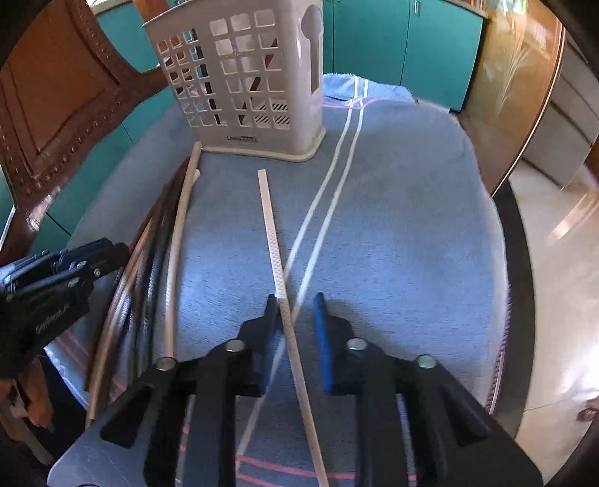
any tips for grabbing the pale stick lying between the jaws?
pinch it gently across its middle
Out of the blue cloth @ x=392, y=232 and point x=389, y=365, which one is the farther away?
The blue cloth @ x=392, y=232
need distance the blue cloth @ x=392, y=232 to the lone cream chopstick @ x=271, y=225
Roughly 9.1 centimeters
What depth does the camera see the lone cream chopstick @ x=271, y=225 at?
Roughly 16.8 centimeters
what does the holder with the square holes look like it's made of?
light-coloured plastic
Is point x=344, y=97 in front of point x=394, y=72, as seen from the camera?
Yes
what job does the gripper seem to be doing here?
picking up and sorting thin sticks
